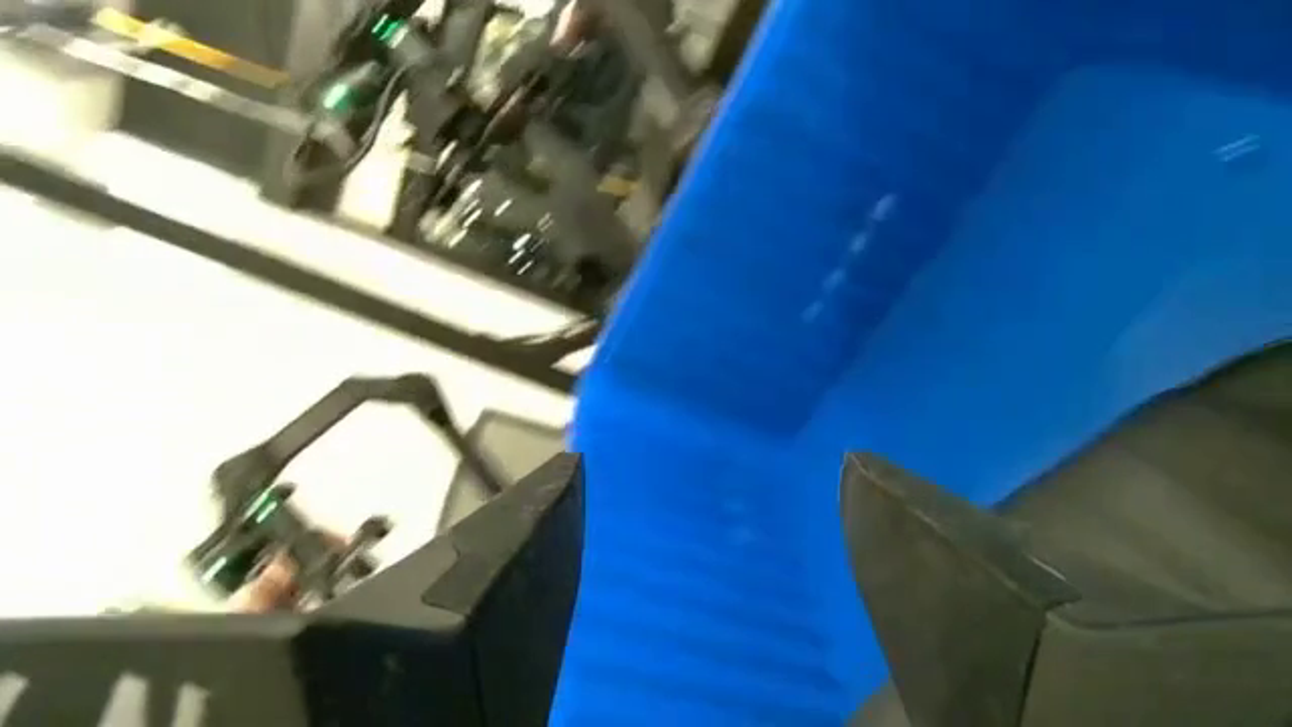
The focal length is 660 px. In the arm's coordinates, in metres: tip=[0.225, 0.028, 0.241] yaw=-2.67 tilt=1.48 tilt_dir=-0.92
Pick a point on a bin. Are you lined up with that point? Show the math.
Bin: pixel (972, 251)
Going straight down, the gripper lands: right of the image
Gap right in the image ~ -0.002 m
Gap up in the image ~ 0.367 m
Image right, in the arm's axes = (cos(yaw), sin(yaw)) = (cos(-2.67), sin(-2.67)) = (-0.891, -0.454)
Image up, in the arm's axes = (-sin(yaw), cos(yaw)) = (0.454, -0.891)
Move = gap right * image right + gap up * image up = -0.002 * (-0.891, -0.454) + 0.367 * (0.454, -0.891) = (0.168, -0.326) m
Target = tip + move = (0.225, 0.028) + (0.168, -0.326) = (0.393, -0.298) m
Distance to move = sqrt(0.168**2 + (-0.326)**2) = 0.367 m
Lined up (within 0.02 m)? 0.367 >= 0.02, so no
